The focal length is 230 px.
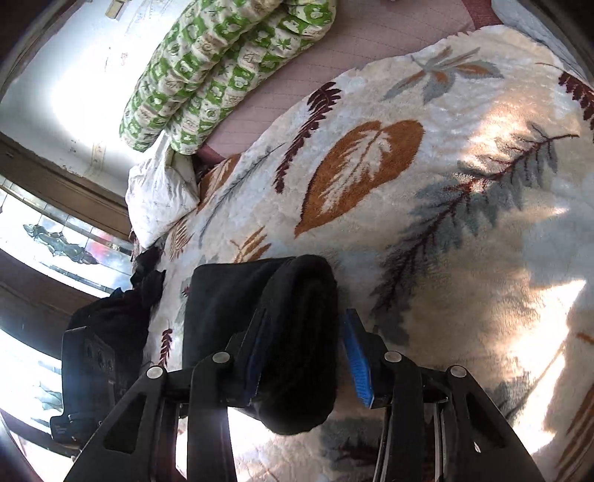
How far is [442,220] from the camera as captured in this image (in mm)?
142

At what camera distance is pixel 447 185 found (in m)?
0.143

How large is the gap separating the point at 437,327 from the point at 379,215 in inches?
3.97

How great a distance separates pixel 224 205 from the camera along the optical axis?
1.348 feet

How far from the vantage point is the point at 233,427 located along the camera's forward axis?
19.8cm

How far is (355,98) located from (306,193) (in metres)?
0.170

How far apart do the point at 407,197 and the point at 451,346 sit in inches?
4.63

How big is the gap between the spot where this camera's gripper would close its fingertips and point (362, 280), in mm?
65

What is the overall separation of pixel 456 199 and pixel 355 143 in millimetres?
137

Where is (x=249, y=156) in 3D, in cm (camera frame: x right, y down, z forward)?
(-11.0, -20.4, 43.2)

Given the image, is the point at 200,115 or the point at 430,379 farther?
the point at 200,115

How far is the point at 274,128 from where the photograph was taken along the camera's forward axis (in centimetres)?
39.0

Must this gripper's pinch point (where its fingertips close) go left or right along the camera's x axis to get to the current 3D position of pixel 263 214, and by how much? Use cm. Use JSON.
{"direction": "left", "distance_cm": 5.5}

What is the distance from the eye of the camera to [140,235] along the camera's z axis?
2.072 ft

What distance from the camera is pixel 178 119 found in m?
0.360

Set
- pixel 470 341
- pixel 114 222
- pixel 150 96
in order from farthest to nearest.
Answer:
pixel 114 222
pixel 150 96
pixel 470 341

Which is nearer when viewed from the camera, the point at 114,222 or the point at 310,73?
the point at 310,73

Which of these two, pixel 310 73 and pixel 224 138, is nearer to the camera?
pixel 310 73

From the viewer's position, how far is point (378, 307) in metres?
0.156

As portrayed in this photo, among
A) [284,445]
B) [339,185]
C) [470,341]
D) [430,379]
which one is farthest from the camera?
[339,185]

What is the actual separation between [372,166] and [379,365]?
18.5cm

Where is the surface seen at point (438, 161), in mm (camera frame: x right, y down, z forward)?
(113, -78, 155)

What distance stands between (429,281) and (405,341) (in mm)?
43

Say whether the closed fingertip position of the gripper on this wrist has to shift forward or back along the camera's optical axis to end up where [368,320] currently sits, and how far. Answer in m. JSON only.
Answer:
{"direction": "forward", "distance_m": 0.028}

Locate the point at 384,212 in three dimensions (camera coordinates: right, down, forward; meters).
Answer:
(0.067, -0.035, 0.179)

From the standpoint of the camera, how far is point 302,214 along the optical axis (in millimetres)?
248

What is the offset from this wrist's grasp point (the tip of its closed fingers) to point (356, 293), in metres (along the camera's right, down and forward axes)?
(0.040, -0.006, 0.043)
